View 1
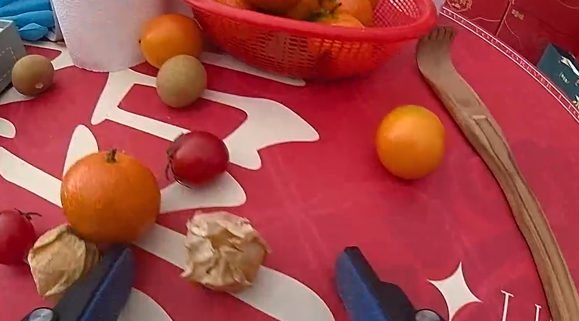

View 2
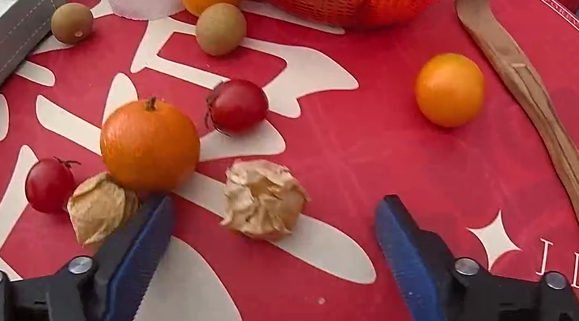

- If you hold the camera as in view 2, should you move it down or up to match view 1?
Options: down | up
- up
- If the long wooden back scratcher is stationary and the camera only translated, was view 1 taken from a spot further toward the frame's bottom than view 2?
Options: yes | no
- no
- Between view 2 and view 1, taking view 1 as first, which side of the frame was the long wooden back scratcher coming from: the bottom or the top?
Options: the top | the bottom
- the bottom
